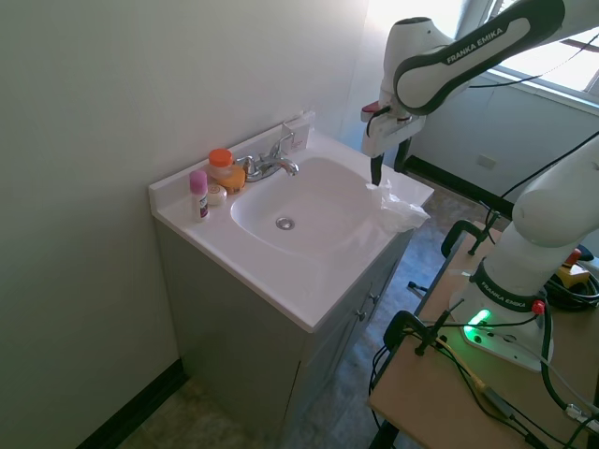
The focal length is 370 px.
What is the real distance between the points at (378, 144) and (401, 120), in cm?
7.5
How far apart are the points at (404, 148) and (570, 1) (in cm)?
43.2
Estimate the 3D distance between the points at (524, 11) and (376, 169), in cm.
41.4
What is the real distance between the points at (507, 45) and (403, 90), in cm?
16.3
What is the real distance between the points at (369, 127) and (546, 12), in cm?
33.7
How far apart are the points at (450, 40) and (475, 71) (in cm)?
14.6
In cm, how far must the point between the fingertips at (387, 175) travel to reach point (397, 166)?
4.0
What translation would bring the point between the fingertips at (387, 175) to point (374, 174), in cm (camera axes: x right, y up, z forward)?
-4.1, -0.3, -4.1
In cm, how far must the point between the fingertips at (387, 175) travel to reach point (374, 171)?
6.4
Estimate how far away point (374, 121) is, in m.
0.76
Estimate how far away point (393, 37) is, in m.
0.70
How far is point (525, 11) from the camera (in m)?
0.51
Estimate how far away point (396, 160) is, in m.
0.93
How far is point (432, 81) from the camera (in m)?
0.61
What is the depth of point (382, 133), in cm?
77.8
